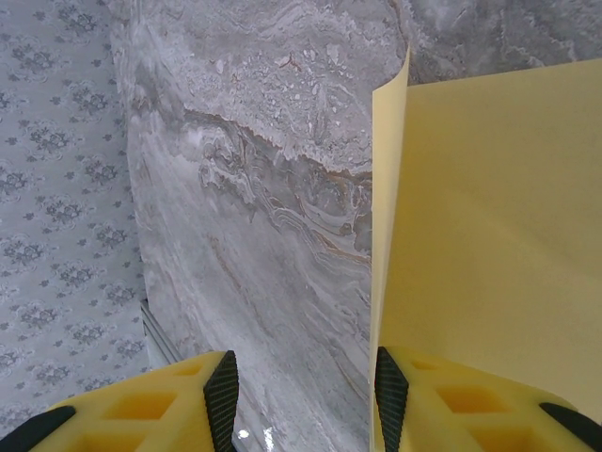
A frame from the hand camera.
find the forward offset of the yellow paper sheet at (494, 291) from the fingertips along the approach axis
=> Close to 40 mm.
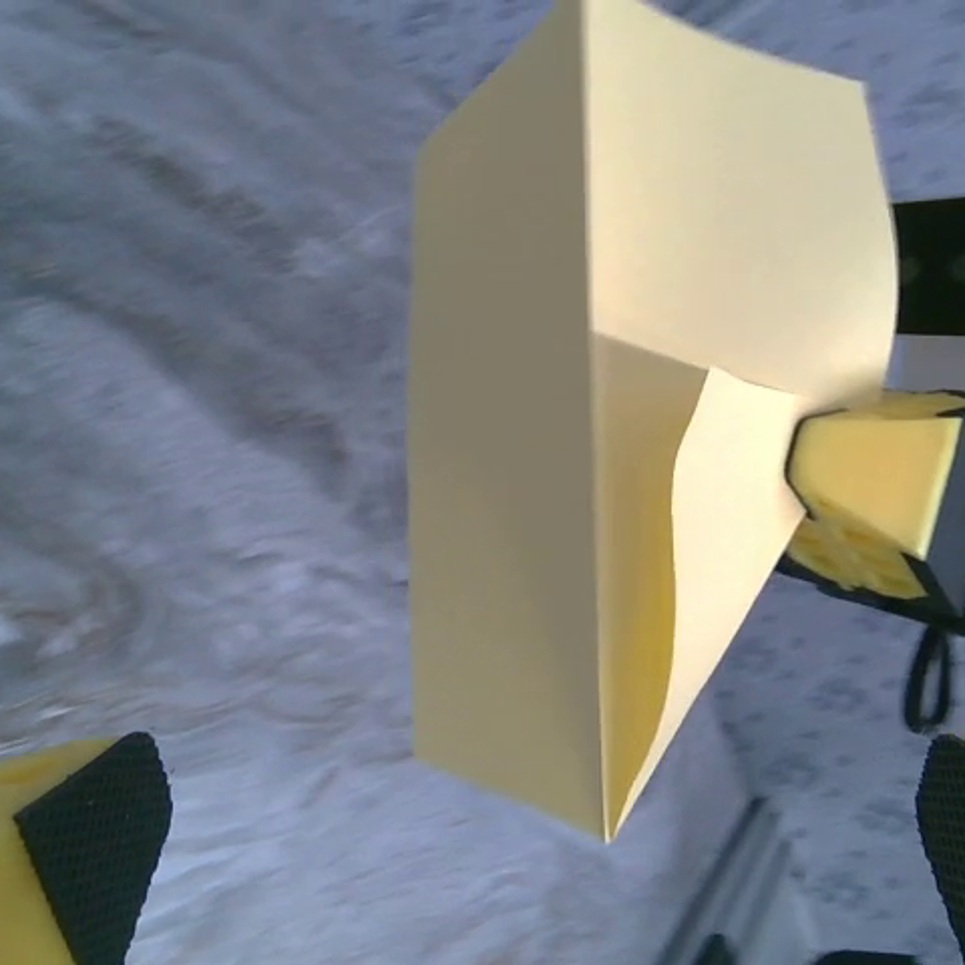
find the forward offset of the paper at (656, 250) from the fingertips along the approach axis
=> Close to 111 mm.
